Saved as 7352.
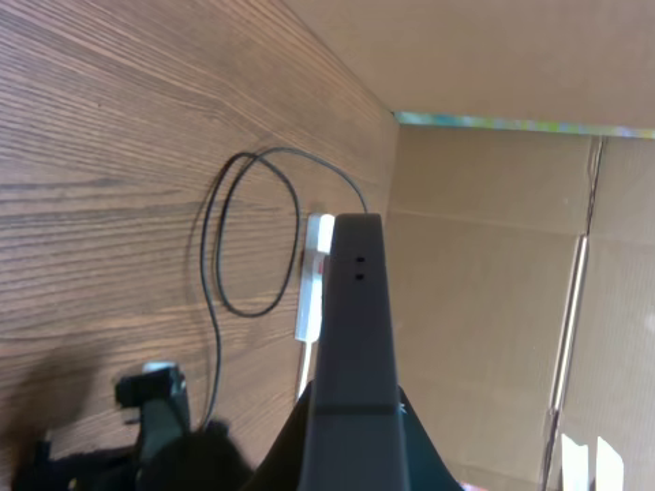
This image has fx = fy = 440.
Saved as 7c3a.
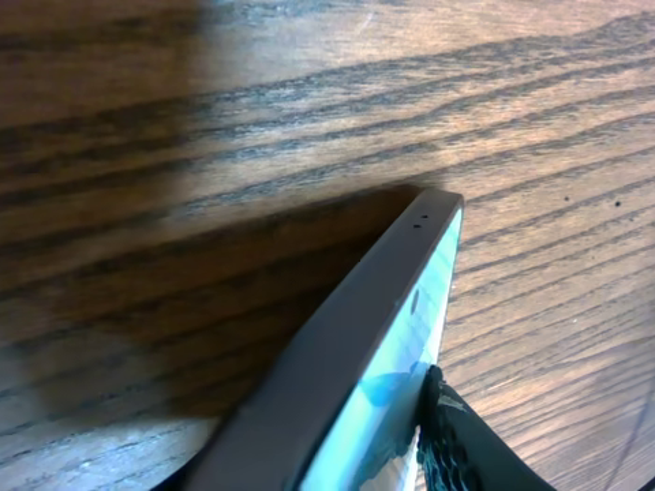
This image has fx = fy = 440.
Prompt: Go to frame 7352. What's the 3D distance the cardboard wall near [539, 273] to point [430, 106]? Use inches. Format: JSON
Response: {"estimate_in": 16.7}

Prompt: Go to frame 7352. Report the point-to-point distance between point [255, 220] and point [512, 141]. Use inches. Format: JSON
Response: {"estimate_in": 25.7}

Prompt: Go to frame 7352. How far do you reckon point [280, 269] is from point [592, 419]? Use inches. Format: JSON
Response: {"estimate_in": 29.0}

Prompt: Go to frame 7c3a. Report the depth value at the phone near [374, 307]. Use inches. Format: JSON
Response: {"estimate_in": 2.6}

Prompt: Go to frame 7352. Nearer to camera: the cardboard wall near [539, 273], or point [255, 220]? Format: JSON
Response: {"estimate": "point [255, 220]"}

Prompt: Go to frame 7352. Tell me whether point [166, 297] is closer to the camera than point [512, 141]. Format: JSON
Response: {"estimate": true}

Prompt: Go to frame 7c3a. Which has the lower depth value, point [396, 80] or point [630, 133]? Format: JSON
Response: {"estimate": "point [396, 80]"}

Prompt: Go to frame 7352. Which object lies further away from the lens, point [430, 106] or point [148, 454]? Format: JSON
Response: {"estimate": "point [430, 106]"}

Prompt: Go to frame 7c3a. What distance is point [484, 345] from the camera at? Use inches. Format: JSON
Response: {"estimate_in": 4.7}

